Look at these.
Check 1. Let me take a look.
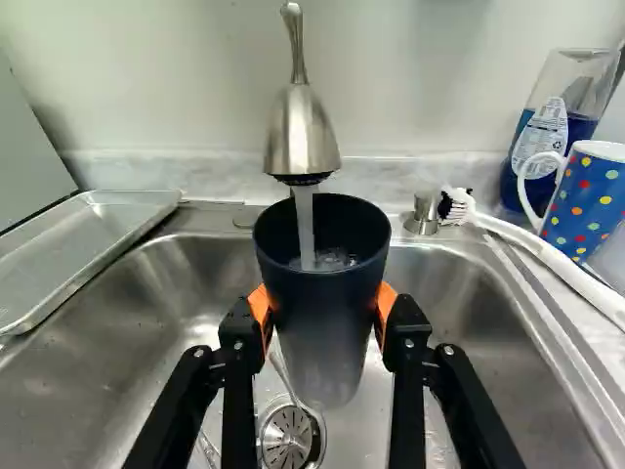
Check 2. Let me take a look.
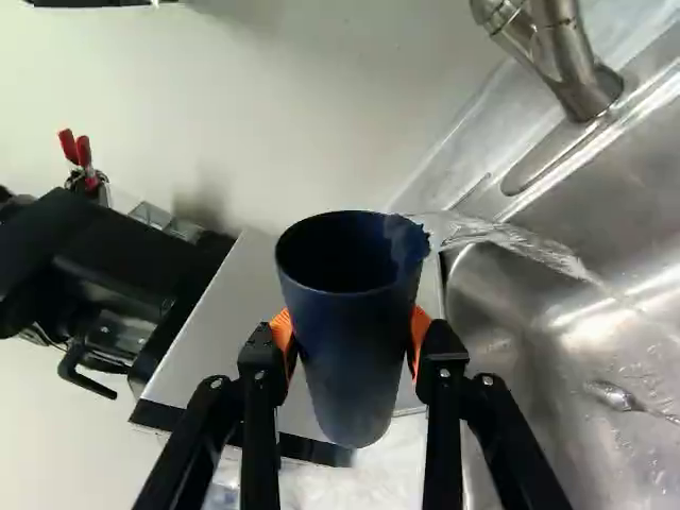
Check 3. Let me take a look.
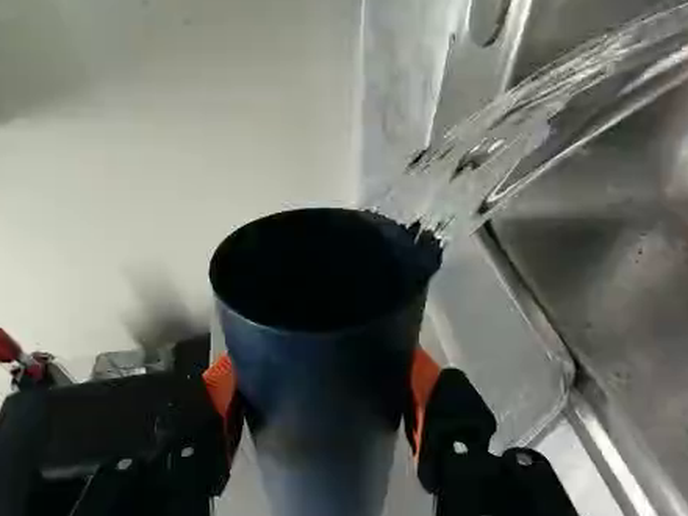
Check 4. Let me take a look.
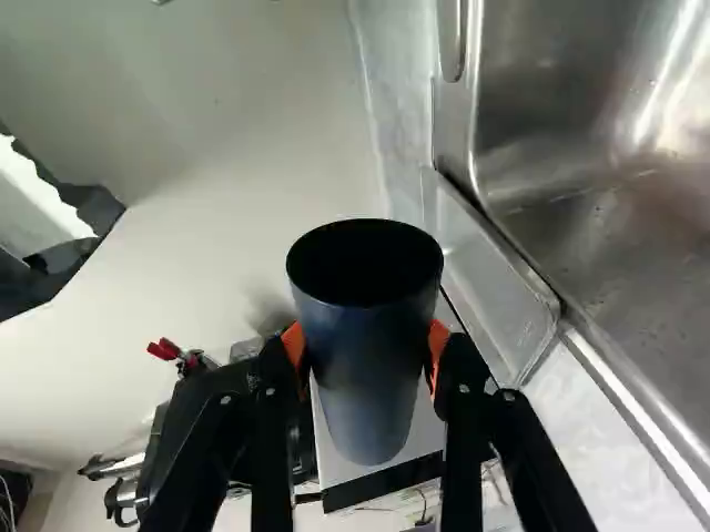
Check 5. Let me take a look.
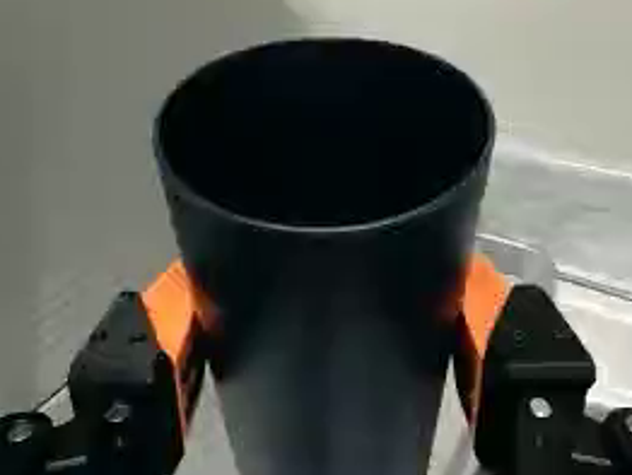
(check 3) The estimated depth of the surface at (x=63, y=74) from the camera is 39 cm.
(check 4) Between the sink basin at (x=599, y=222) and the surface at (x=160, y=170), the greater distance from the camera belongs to the surface at (x=160, y=170).
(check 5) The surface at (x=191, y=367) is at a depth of 15 cm.
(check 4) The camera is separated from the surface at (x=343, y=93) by 40 cm.
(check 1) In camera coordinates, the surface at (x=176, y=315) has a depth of 44 cm.
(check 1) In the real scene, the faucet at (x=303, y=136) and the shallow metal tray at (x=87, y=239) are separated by 55 cm, point to point.
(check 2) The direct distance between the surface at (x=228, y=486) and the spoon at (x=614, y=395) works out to 67 cm.
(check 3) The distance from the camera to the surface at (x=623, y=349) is 27 cm.
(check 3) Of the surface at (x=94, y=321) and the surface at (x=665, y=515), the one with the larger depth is the surface at (x=94, y=321).
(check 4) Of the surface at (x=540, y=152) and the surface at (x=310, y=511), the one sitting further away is the surface at (x=310, y=511).
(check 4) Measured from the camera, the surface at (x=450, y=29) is 27 cm away.
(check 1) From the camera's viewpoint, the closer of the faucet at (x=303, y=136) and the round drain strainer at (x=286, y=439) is the faucet.
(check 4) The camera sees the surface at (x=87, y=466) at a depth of 109 cm.
